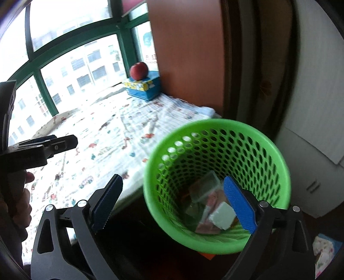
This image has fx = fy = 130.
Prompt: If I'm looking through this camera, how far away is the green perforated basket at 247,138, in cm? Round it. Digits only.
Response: 28

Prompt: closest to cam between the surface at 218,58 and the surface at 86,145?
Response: surface at 218,58

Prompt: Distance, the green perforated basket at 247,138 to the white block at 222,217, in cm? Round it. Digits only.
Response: 21

